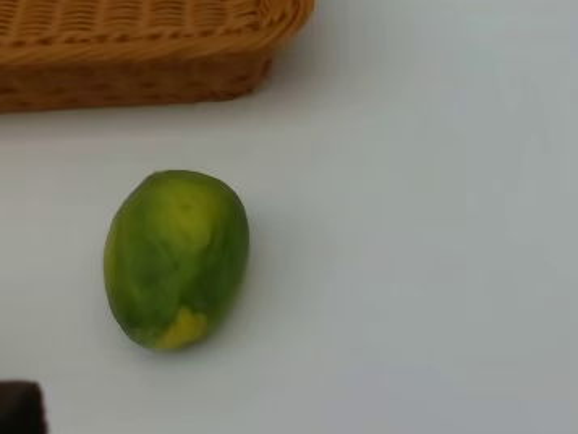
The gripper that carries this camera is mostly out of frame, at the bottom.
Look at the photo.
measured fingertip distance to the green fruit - 298 mm
